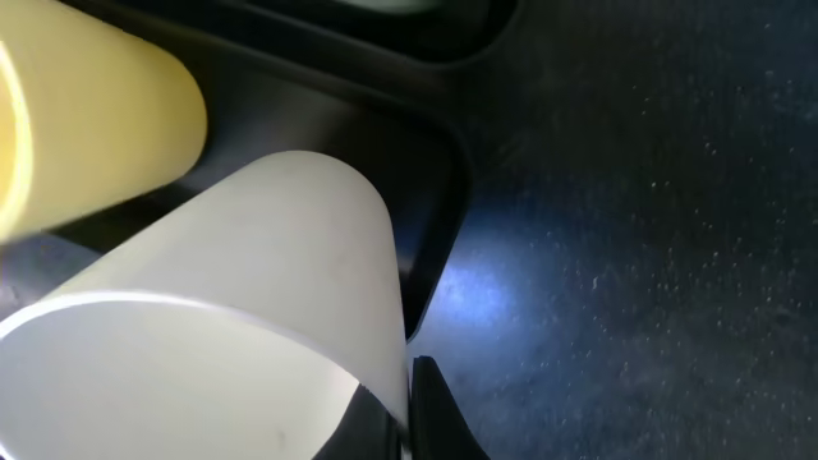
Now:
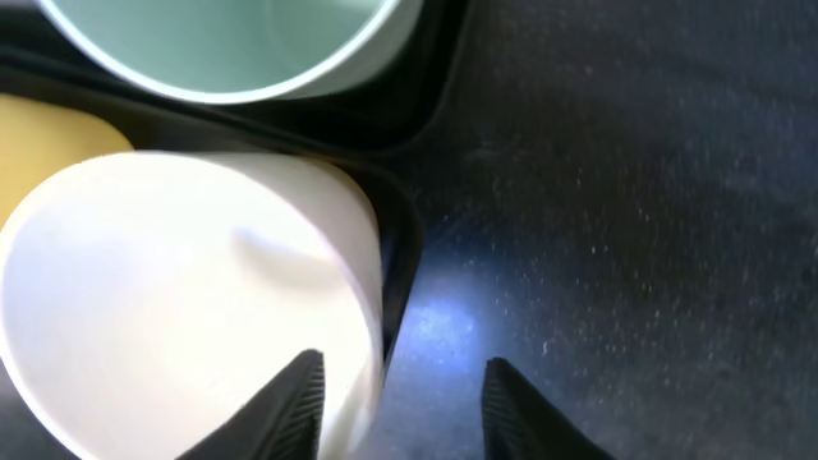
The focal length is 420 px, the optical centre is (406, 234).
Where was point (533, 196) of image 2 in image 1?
[594, 127]
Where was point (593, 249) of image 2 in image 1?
[653, 184]
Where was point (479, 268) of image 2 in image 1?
[534, 201]
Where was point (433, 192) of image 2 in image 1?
[492, 122]
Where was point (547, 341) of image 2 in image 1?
[598, 277]
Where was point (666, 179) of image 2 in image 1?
[739, 111]
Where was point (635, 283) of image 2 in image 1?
[695, 221]
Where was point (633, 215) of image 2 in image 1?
[699, 149]
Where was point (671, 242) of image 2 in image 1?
[738, 179]
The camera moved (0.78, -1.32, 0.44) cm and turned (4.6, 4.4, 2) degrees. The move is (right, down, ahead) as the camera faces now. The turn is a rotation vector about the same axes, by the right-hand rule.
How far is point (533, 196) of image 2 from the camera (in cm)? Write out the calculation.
Match in image 1: (594, 127)
Lens distortion: small
Corrected for the turn = (594, 127) rotated by (-4.6, -4.4, -2) degrees = (551, 159)
Disparity in y = 159 - 196 = -37 px
Pixels from centre = 159 - 234 = -75 px
Depth = (focal length * move down - pixels from centre * move ahead) / disparity = (420 * (-1.32) - (-75) * 0.44) / (-37) = (-554.4 - (-33)) / (-37) = -521.4 / (-37) = 14.1 cm
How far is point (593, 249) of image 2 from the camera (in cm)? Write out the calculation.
Match in image 1: (653, 184)
Lens distortion: small
Corrected for the turn = (653, 184) rotated by (-4.6, -4.4, -2) degrees = (609, 212)
Disparity in y = 212 - 249 = -37 px
Pixels from centre = 212 - 234 = -22 px
Depth = (focal length * move down - pixels from centre * move ahead) / disparity = (420 * (-1.32) - (-22) * 0.44) / (-37) = (-554.4 - (-9.68)) / (-37) = -544.72 / (-37) = 14.7 cm
